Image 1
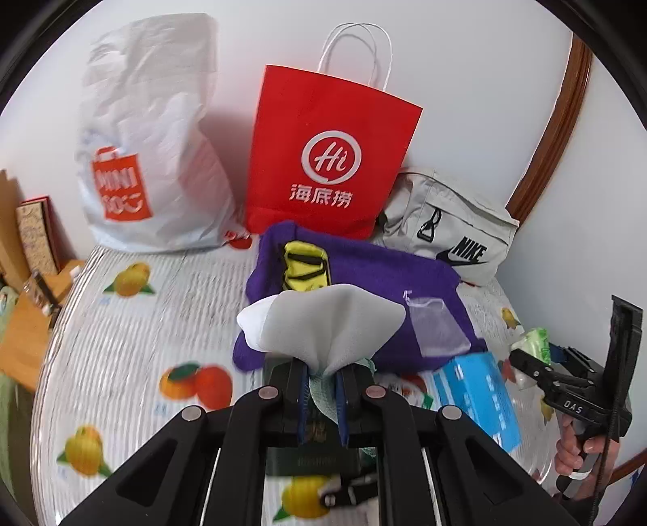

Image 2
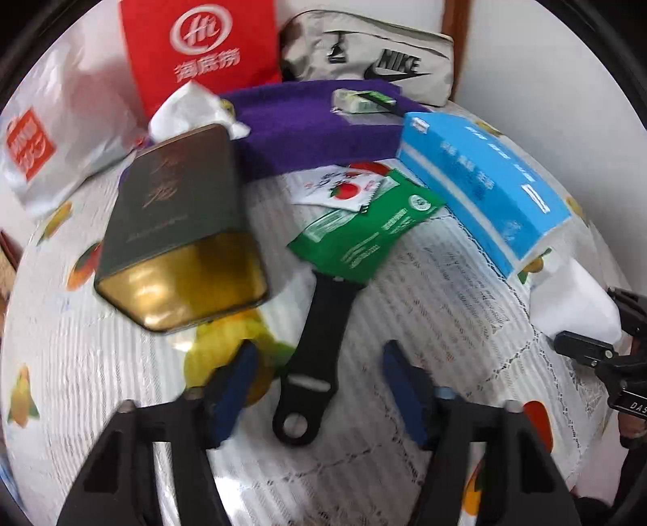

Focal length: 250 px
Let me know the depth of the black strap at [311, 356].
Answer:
4.7 inches.
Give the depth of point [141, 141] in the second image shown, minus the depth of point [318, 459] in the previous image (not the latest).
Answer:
4.2 inches.
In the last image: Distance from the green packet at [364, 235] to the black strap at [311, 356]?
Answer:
3.4 inches.
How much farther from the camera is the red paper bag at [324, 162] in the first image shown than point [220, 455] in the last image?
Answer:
9.2 inches.
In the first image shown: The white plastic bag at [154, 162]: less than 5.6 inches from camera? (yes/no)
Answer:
No.
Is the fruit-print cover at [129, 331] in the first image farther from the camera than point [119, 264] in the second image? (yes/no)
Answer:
Yes.
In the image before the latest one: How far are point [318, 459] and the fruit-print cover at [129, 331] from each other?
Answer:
10.1 inches.
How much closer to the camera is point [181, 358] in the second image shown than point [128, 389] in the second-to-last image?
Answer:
2.9 inches.
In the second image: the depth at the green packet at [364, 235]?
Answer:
6.3 inches.
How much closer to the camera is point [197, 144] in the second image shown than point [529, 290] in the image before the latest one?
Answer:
16.6 inches.
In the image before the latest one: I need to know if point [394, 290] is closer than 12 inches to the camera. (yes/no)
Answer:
No.
